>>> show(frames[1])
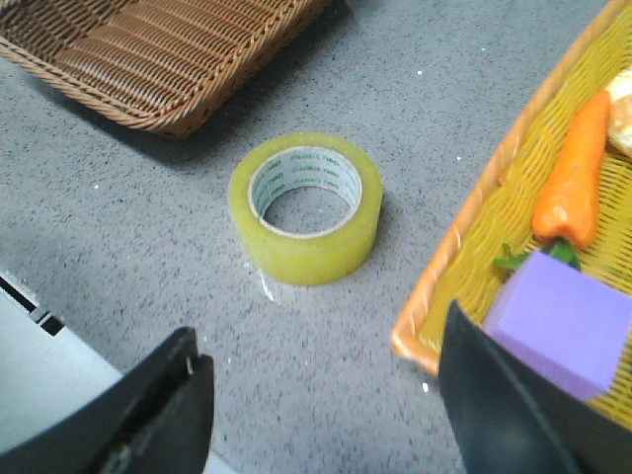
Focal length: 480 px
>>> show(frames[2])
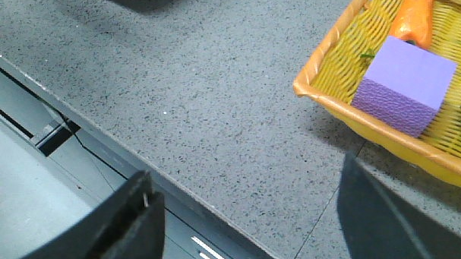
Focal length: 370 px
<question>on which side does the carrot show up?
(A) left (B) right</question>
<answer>B</answer>
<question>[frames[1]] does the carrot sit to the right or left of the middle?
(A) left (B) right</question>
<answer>B</answer>
